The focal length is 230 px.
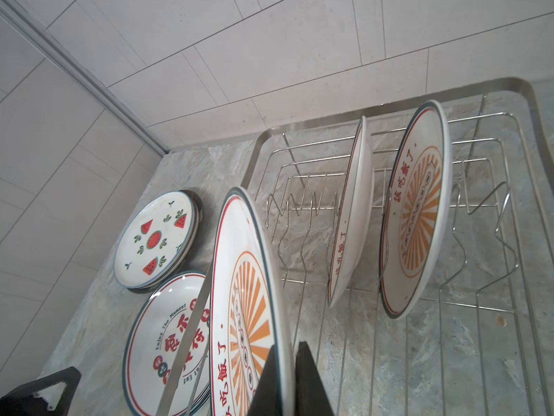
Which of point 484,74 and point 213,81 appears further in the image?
point 213,81

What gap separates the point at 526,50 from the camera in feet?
1.07

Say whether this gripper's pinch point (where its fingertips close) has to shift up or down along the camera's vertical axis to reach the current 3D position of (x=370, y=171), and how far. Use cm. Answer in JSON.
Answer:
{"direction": "up", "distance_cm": 8.2}

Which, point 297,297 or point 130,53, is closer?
point 297,297

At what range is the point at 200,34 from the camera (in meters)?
0.46

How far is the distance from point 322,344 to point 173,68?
581 mm

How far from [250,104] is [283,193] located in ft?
0.78

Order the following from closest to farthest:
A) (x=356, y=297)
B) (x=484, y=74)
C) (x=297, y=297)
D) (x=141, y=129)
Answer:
(x=356, y=297) → (x=297, y=297) → (x=484, y=74) → (x=141, y=129)

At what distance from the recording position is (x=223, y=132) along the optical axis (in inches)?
25.79

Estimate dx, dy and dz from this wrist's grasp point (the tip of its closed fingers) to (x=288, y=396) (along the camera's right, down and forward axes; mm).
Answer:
(2, -6, -27)

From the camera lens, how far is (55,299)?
0.57 m

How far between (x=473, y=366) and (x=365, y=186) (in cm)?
20.4

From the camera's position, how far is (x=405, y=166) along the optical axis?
0.26 metres

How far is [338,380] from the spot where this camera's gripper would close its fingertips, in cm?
21.8

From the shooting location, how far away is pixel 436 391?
0.698ft

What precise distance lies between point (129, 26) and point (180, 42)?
10.2 centimetres

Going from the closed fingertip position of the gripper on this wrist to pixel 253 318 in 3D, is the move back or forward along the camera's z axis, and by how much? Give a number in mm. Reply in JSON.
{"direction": "forward", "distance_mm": 49}

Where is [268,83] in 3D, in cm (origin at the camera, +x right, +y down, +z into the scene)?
(-1.7, -23.5, 49.4)

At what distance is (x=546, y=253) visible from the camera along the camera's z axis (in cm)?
23.0

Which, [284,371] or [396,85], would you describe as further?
[396,85]

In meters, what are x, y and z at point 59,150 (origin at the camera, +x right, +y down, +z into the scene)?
(-0.523, -0.128, 0.588)

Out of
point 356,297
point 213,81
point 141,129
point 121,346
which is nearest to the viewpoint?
point 356,297

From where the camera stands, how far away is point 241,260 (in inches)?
6.34

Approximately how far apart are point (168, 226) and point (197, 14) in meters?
0.37

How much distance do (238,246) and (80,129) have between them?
69.0cm

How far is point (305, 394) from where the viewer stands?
0.209 feet

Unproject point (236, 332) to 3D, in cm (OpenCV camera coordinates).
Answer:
(-2.9, 8.5, 16.5)
